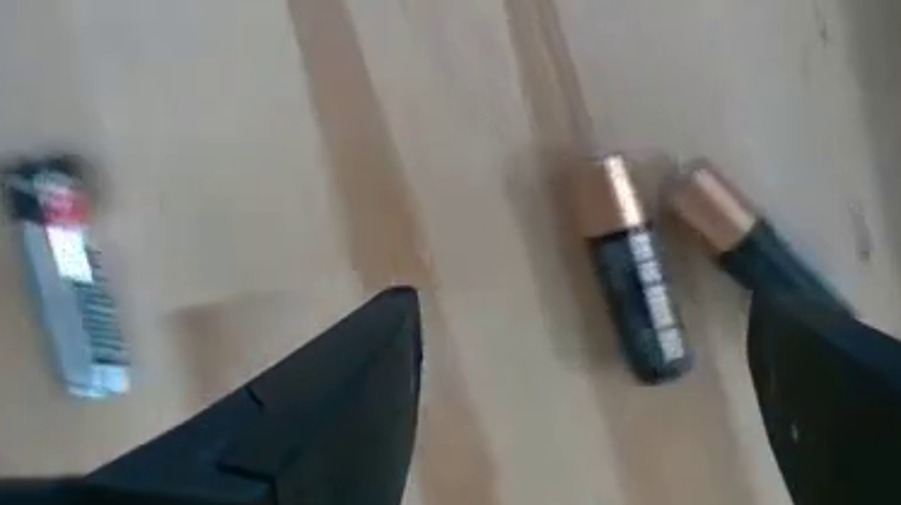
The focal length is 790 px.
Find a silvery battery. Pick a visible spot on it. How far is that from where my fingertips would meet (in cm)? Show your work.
Where the fingertips would meet: pixel (594, 319), depth ≈ 10.9 cm
Silvery battery: pixel (42, 182), depth ≈ 15.6 cm
Ahead = object depth - fingertip depth = 15.6 - 10.9 = 4.7 cm
Right of the fingertips ≈ -10.6 cm
Down from the fingertips ≈ -1.9 cm
Total distance = √(ahead² + right² + down²) = √(4.7² + (-10.6)² + (-1.9)²) = 11.7 cm
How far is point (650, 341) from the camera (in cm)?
16.3
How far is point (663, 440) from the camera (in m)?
0.176
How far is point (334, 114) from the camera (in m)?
0.166
